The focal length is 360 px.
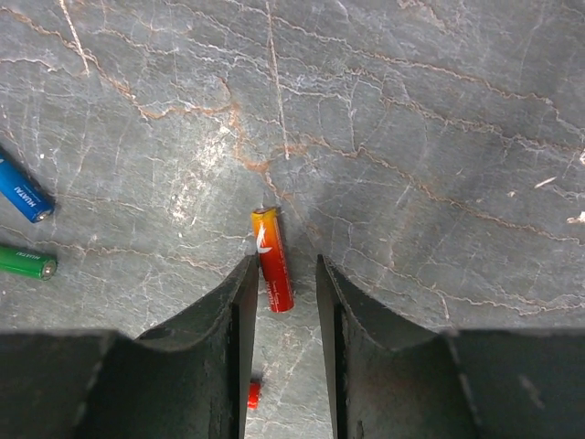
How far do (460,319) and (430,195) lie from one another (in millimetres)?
56

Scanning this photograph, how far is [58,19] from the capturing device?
14.3 centimetres

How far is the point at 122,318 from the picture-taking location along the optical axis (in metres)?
0.165

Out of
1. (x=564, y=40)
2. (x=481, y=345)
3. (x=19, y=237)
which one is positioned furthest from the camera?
(x=19, y=237)

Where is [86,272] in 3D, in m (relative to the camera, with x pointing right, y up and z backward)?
(-0.093, -0.024, -0.162)

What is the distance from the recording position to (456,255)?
0.148 meters

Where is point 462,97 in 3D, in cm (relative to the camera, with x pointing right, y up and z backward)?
(6.6, 4.7, -13.7)

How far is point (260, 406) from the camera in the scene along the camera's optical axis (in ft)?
0.550

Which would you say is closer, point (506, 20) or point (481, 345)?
point (481, 345)

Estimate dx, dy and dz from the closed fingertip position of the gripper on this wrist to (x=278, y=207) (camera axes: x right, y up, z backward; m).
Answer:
(-0.003, 0.024, -0.001)

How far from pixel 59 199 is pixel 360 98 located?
136mm

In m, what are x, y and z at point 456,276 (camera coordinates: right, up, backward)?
(0.070, -0.024, -0.150)

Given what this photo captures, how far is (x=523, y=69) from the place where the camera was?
0.134 m

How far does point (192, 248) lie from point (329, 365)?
0.077 metres

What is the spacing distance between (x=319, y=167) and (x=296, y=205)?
18mm

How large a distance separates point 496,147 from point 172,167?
13.1cm

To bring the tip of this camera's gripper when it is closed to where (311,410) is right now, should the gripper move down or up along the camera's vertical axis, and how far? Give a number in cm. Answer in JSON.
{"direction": "down", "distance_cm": 7.1}

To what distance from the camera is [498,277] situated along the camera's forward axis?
5.84 inches

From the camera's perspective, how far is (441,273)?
0.492ft

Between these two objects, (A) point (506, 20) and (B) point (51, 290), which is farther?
(B) point (51, 290)

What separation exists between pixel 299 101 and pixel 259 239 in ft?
0.189

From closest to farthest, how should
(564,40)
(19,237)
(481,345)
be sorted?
(481,345) < (564,40) < (19,237)

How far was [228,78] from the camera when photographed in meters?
0.142

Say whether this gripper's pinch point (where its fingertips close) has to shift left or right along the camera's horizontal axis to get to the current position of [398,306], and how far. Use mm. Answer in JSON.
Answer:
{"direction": "right", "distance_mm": 49}

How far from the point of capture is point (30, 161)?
154mm

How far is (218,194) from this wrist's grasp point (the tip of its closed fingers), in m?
0.041

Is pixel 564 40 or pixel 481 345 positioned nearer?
pixel 481 345
